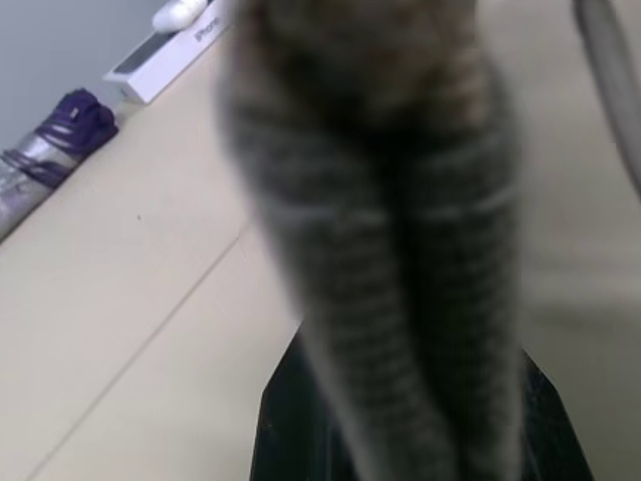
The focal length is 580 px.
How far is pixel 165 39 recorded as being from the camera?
52.9 cm

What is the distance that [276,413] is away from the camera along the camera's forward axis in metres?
0.068

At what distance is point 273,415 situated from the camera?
68 mm

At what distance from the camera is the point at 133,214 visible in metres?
0.344

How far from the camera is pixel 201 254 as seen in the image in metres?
0.260

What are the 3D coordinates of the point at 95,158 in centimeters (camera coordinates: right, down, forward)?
(-19.1, -7.0, 49.2)

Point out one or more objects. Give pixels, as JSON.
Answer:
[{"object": "grey grid-lined fabric pouch", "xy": [377, 186]}]

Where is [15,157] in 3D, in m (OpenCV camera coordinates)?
(-0.249, -0.068, 0.473)

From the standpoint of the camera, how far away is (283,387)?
0.231 ft

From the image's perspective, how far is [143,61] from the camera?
0.520m

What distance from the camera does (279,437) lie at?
65 millimetres
